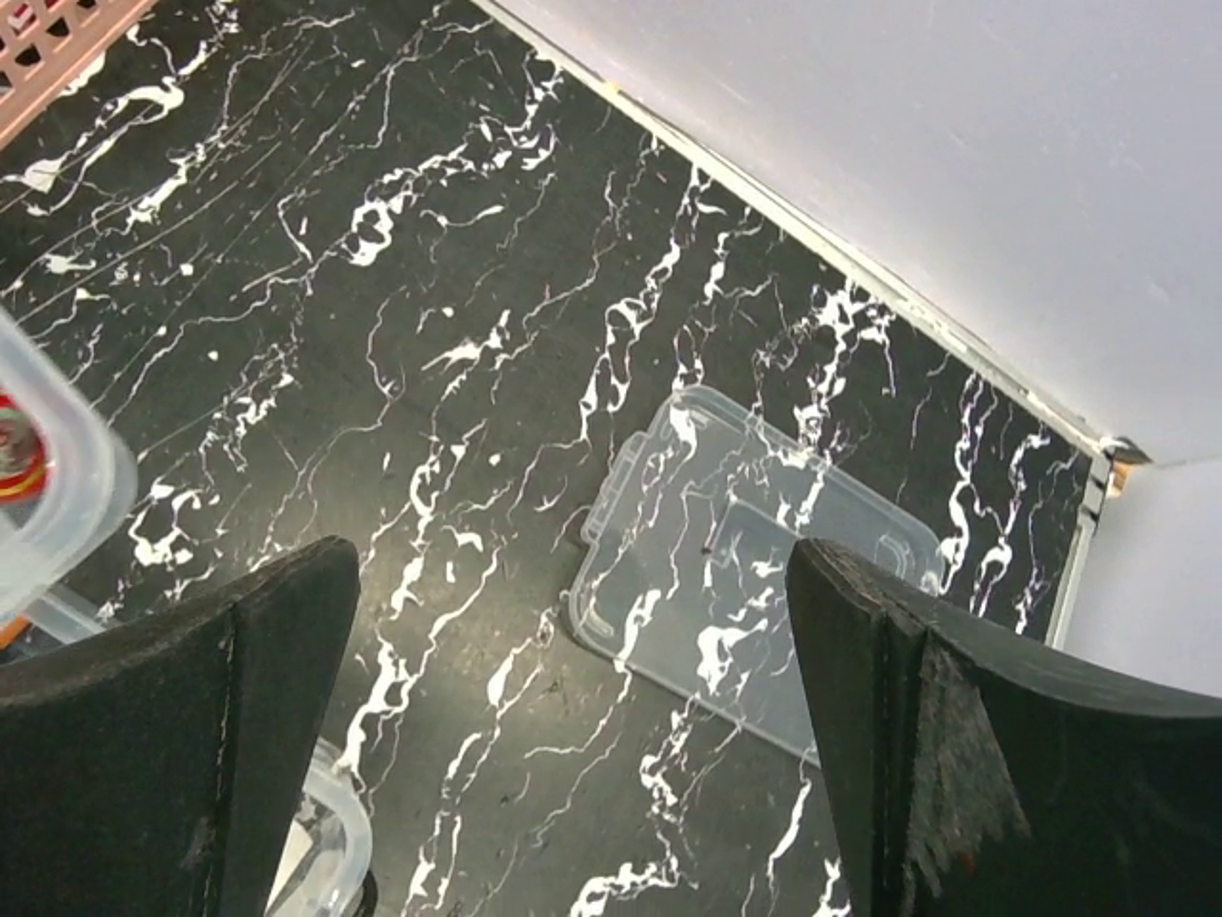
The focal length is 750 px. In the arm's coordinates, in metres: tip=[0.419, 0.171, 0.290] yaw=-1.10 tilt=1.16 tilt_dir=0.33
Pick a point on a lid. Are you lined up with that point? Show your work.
Lid: pixel (711, 495)
Spot straight below the gripper: (425, 624)
Offset right in the image ≈ 0.170 m
Offset up in the image ≈ 0.081 m
Image right, in the arm's axes = (cos(yaw), sin(yaw)) = (cos(-1.10), sin(-1.10)) = (0.454, -0.891)
Image up, in the arm's axes = (-sin(yaw), cos(yaw)) = (0.891, 0.454)
Move = offset right × image right + offset up × image up = 0.170 × (0.454, -0.891) + 0.081 × (0.891, 0.454) = (0.149, -0.115) m
Goal = tip + move = (0.419, 0.171) + (0.149, -0.115) = (0.568, 0.056) m
Length of the move = √(0.149² + (-0.115)²) = 0.188 m
Lined up (within 0.02 m)? 0.188 ≥ 0.02, so no
